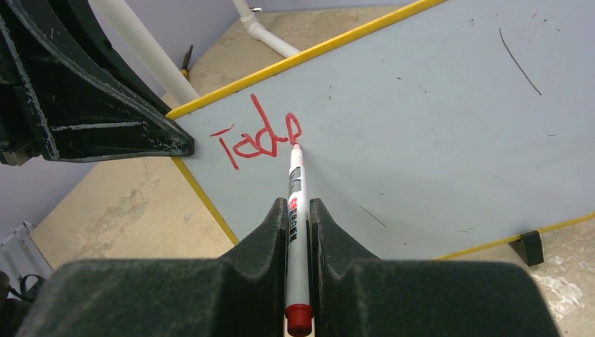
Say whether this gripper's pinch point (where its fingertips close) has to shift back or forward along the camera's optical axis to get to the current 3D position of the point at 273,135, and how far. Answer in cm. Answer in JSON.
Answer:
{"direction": "forward", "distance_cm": 6.1}

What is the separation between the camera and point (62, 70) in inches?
6.70

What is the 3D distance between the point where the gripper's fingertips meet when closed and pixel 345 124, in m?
0.087

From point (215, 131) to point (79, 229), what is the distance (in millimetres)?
477

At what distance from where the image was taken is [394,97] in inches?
7.67

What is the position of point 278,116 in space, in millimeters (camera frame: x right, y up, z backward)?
(-16, 37, -203)

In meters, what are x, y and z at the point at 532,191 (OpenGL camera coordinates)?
(0.169, -0.014, -0.222)

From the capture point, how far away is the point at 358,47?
18.2cm

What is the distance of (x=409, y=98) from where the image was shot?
0.195 m

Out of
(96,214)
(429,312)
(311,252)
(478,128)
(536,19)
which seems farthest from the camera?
(96,214)

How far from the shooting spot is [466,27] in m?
0.175

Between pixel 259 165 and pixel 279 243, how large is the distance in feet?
0.414

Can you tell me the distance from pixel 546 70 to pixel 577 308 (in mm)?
185

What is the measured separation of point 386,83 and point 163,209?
0.411 meters

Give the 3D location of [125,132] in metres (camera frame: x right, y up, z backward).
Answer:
(-0.114, 0.026, -0.195)

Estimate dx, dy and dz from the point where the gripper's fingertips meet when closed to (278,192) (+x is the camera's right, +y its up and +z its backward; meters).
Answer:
(-0.017, 0.011, -0.083)

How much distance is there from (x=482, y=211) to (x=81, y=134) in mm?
288

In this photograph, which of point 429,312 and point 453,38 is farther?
point 453,38

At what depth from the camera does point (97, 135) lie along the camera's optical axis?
0.637 ft

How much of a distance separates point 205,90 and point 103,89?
498 mm

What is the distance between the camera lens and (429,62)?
18.4 centimetres

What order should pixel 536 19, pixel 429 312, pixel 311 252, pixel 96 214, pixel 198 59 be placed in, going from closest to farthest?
pixel 429 312, pixel 311 252, pixel 536 19, pixel 96 214, pixel 198 59

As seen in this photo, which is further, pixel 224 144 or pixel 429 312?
pixel 224 144

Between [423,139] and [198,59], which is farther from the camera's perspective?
[198,59]

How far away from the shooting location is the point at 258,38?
2.185ft

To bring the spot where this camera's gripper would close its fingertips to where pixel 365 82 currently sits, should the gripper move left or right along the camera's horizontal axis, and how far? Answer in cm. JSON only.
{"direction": "right", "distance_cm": 4.1}

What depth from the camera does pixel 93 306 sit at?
0.031 meters
